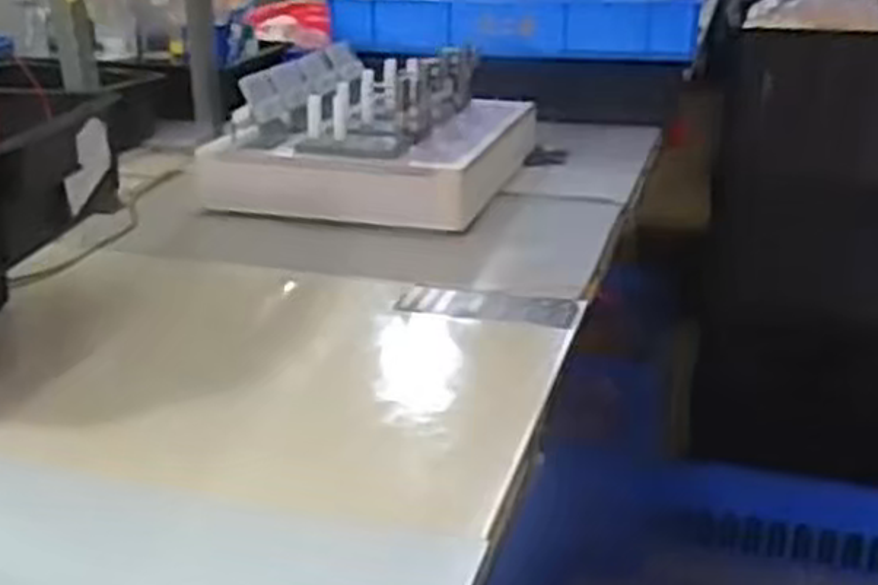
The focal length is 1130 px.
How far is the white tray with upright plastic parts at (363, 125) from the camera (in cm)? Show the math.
Endpoints: (202, 145), (518, 168)
Physical size ~ 38.1 cm
Apparent size = sqrt((518 - 202)**2 + (168 - 145)**2) = 317 px
Depth = focal length * physical size / apparent size = 1130 * 38.1 / 317 = 135.8 cm
